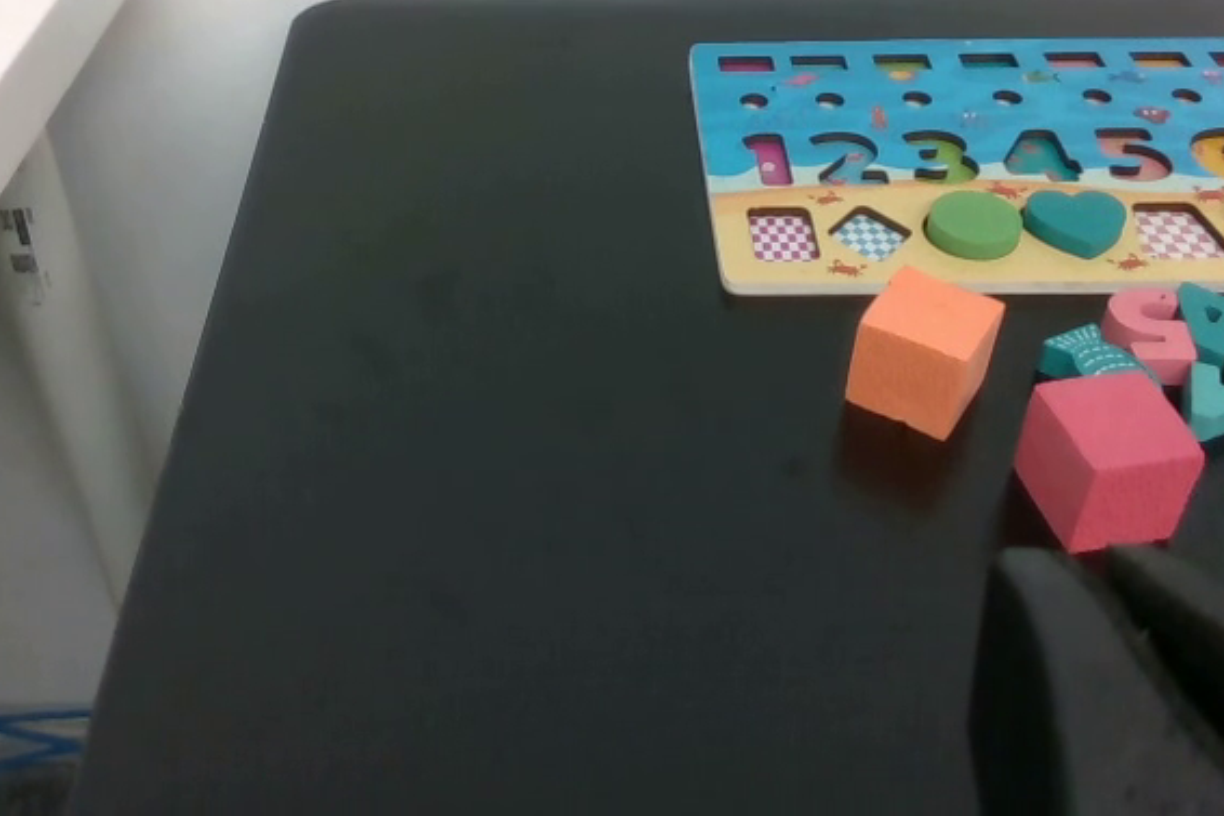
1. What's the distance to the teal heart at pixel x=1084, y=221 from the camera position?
The distance between the camera and the teal heart at pixel x=1084, y=221 comes out to 51.5 cm.
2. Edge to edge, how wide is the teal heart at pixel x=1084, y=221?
The teal heart at pixel x=1084, y=221 is roughly 3.6 cm across.
